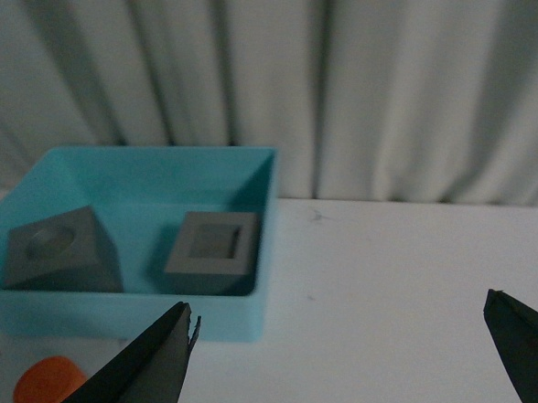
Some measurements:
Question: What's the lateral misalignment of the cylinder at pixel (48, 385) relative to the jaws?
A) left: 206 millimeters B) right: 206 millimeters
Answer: A) left: 206 millimeters

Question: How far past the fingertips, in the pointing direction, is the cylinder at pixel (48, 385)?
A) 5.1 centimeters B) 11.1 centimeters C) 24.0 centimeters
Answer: B) 11.1 centimeters

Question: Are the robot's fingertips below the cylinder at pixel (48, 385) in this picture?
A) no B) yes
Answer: A) no

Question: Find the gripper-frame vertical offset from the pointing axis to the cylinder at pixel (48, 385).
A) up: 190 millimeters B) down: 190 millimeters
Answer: B) down: 190 millimeters

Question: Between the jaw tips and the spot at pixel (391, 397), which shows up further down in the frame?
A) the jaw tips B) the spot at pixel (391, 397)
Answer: B) the spot at pixel (391, 397)

